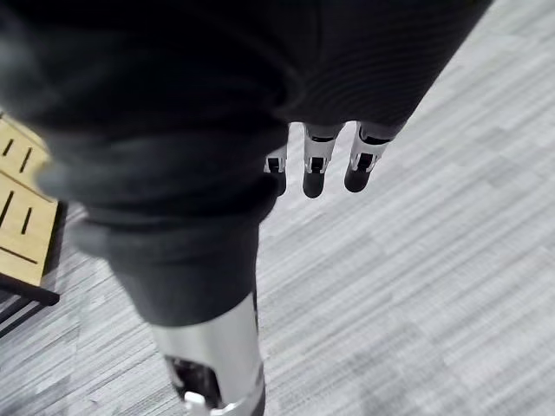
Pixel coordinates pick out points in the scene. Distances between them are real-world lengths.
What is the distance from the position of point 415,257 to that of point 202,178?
0.706 m

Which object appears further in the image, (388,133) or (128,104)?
(388,133)

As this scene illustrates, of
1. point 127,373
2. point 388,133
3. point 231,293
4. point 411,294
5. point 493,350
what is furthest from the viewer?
point 127,373

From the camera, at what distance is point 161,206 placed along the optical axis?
0.202ft

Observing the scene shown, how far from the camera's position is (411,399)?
1.651 feet

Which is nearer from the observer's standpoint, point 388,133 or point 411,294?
point 388,133

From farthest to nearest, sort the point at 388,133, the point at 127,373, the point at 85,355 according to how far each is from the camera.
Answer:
the point at 85,355 → the point at 127,373 → the point at 388,133

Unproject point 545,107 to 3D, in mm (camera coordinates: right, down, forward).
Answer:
(794, -321, 735)

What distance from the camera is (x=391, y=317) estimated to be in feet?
1.965

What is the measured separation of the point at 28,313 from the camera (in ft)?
3.393

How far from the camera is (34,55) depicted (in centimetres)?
4.2

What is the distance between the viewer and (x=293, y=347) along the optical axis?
64.9 centimetres

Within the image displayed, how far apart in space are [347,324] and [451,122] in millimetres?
717

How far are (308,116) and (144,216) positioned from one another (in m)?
0.058

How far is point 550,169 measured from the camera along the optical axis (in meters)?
0.639

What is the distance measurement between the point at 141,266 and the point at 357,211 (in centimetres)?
78.2

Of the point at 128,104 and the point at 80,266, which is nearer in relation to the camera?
the point at 128,104

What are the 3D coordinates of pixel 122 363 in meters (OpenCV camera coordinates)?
(-0.424, 0.417, 0.749)

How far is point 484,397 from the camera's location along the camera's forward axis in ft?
1.519

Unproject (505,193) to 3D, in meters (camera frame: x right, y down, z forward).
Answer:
(0.588, -0.062, 0.652)

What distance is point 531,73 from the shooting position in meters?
0.821

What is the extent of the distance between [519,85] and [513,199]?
458 mm

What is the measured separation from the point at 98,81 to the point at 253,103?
30 mm
